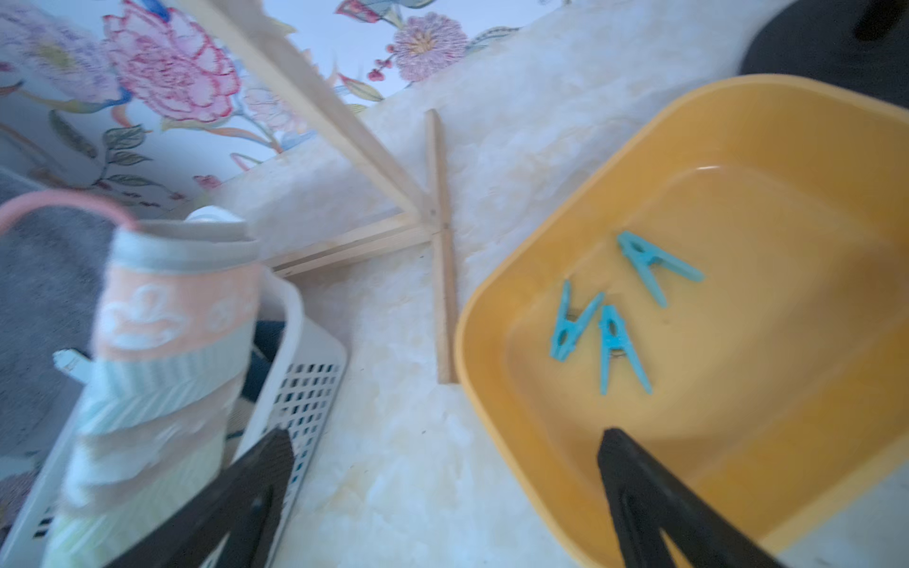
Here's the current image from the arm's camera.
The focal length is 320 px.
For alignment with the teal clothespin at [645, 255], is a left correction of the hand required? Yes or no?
no
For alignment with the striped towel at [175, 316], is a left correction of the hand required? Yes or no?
yes
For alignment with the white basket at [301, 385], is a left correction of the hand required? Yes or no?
yes
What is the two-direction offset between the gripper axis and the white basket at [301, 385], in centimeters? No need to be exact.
11 centimeters to the left / 9 centimeters down
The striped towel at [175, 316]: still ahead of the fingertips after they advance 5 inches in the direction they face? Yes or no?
no
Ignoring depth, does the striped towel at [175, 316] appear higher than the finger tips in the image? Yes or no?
yes
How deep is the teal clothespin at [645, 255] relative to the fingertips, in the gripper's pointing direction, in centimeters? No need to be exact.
approx. 14 centimeters
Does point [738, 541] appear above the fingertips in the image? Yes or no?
no
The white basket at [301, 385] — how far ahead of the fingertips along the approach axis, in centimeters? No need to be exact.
approx. 12 centimeters
